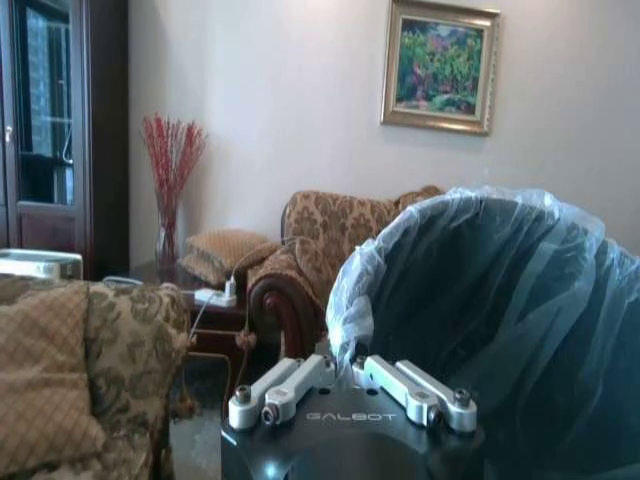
Judging by eye, point (609, 77) is 8 ft from the camera.
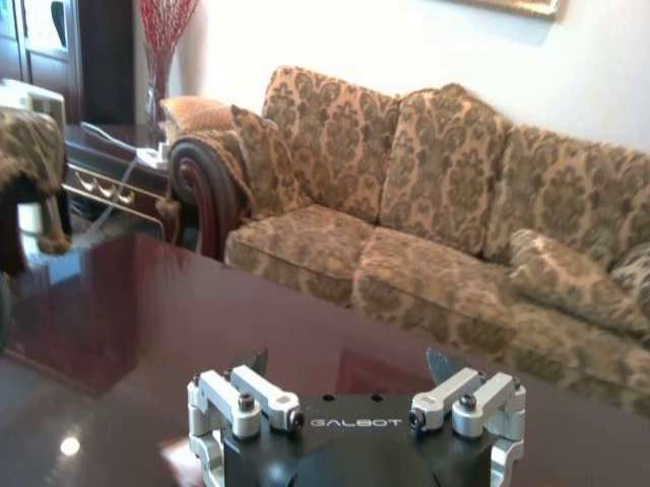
Judging by eye, the glossy table @ (122, 336) is 2 ft from the camera.
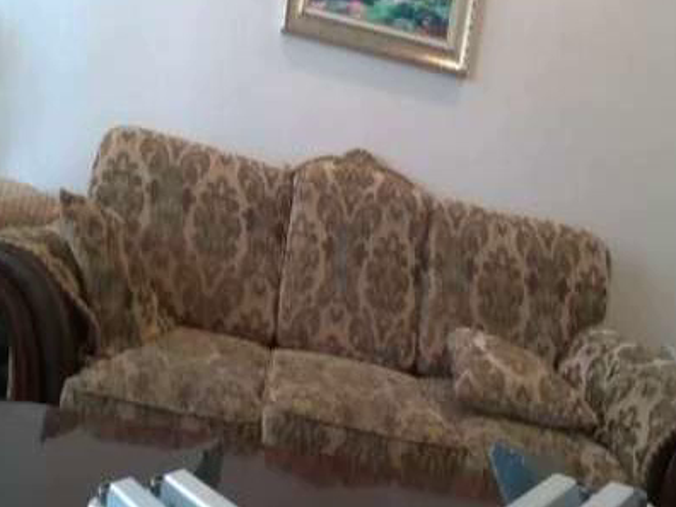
Judging by eye, point (104, 183) is 7 ft from the camera.
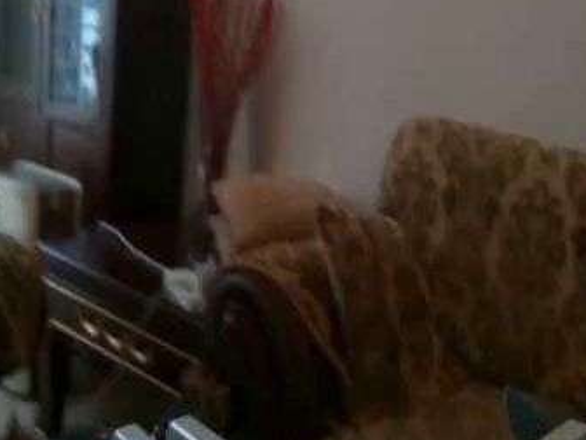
Judging by eye, point (28, 189) is 7 ft from the camera.
